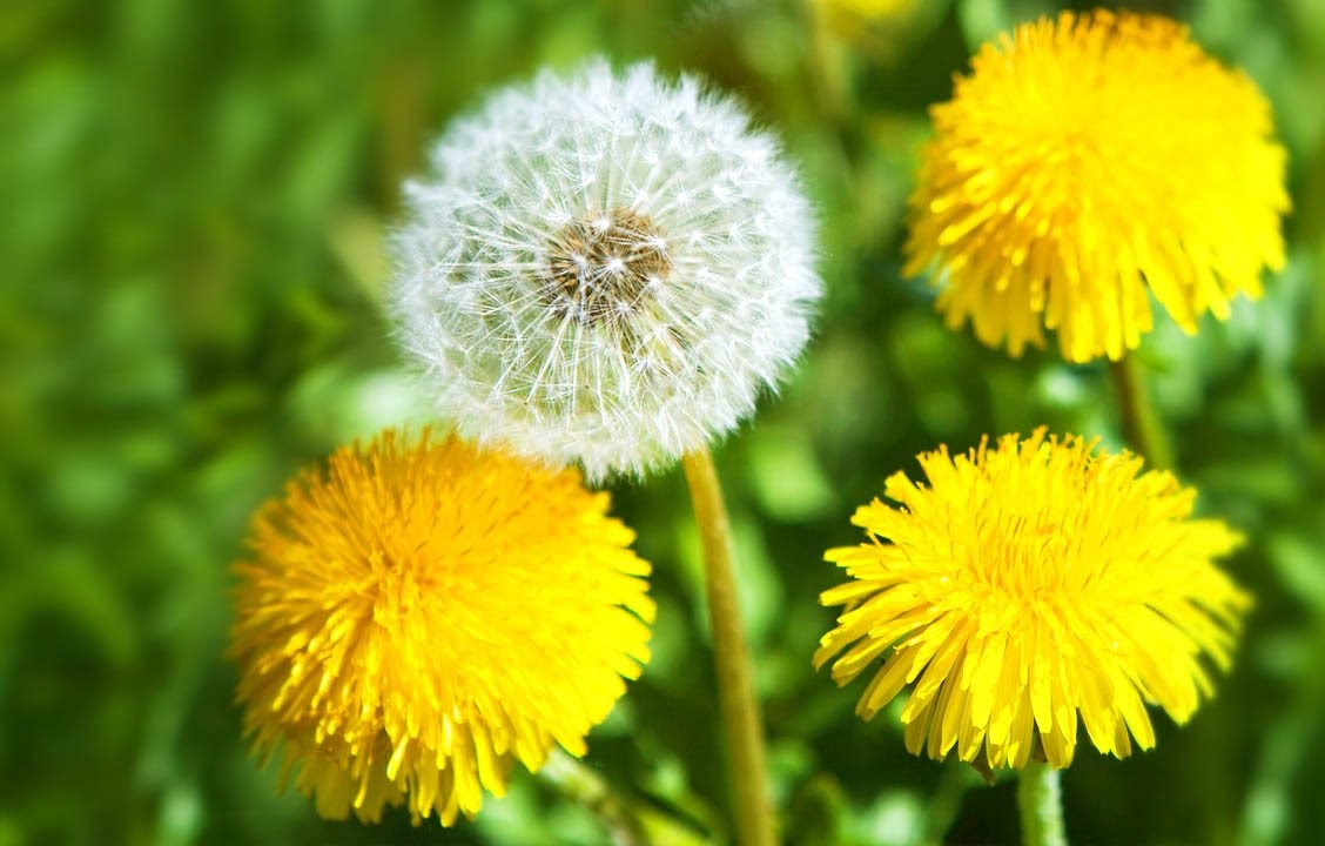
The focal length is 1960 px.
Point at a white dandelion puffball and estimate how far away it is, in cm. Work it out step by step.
Location: (603, 268)
Endpoints: (401, 320), (809, 216)
Size in the image = √((809 − 401)² + (320 − 216)²) = 421 px
Actual size ≈ 4.4 cm
Depth = focal length × actual size ÷ size in the image = 1960 × 4.4 ÷ 421 = 20.5 cm
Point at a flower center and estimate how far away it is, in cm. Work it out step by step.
Location: (604, 266)
Endpoints: (544, 297), (660, 237)
Size in the image = √((660 − 544)² + (297 − 237)²) = 131 px
Actual size ≈ 1.3 cm
Depth = focal length × actual size ÷ size in the image = 1960 × 1.3 ÷ 131 = 19.5 cm
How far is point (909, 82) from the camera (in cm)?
26.9
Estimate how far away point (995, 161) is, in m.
0.21
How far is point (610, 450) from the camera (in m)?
0.20
